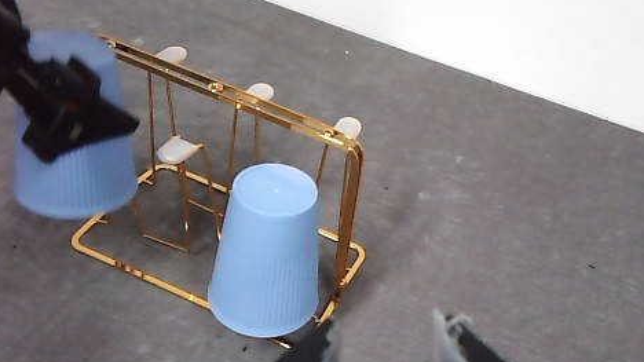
- the pale blue cup seen at <264, 280>, width
Report lengths in inches. Digits only.
= 2.6
- Give the depth of the pale blue cup seen at <264, 280> relative to the camera. Report lengths in inches. Digits only.
= 16.2
- Give me a length estimate for the pale blue cup seen at <264, 280>. Report lengths in inches. Digits only.
= 4.8
